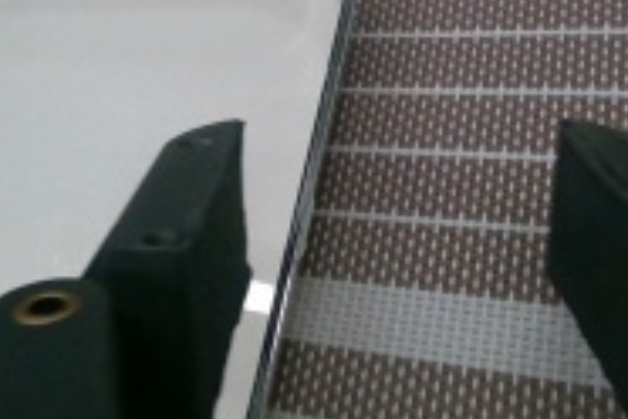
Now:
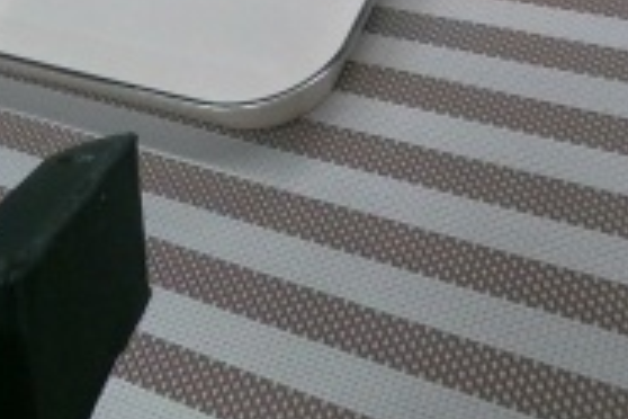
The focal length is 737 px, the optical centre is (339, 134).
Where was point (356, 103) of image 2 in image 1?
out of view
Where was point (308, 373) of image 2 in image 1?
out of view
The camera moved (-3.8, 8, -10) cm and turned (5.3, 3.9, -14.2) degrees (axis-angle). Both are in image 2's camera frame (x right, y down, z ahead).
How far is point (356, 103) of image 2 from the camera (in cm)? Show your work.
Match in image 1: out of view, so can't triangulate
Depth by eye ≈ 20.1 cm
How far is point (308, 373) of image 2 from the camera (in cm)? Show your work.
Match in image 1: out of view, so can't triangulate
Depth by eye ≈ 16.0 cm
